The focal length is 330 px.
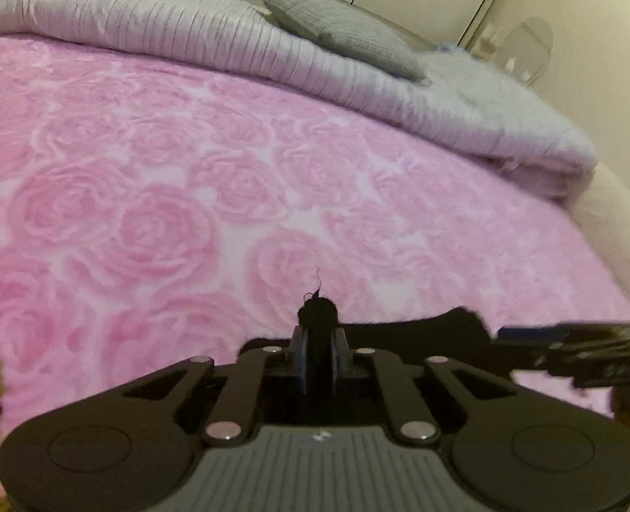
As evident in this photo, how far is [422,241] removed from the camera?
42.2cm

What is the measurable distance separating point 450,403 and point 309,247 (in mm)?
260

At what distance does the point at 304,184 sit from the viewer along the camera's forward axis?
0.40 metres

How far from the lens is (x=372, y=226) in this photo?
1.307 ft

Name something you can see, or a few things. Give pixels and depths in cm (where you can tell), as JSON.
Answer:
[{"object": "black garment", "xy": [319, 316]}, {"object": "grey pillow", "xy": [345, 34], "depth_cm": 61.7}, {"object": "folded pale lilac quilt", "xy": [159, 30], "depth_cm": 47.6}, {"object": "wide bed", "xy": [159, 203], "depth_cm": 28.2}]

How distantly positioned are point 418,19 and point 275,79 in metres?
1.72

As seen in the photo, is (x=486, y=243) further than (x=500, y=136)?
No

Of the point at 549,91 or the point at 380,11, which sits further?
the point at 380,11

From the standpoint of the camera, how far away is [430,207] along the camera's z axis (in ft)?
1.68

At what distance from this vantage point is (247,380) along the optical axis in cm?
8.1

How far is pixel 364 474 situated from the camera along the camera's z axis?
0.159 feet

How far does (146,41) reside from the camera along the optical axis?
48.6cm

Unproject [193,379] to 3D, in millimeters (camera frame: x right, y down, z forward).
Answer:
(-32, 32, 79)

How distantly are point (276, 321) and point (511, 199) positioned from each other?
77.4 centimetres

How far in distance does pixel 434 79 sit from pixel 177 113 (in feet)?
2.61

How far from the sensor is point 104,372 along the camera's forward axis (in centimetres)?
16.0

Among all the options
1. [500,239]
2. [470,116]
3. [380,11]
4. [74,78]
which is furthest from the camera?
[380,11]

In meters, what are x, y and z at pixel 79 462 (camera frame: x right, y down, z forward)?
(-0.045, 0.039, 0.042)
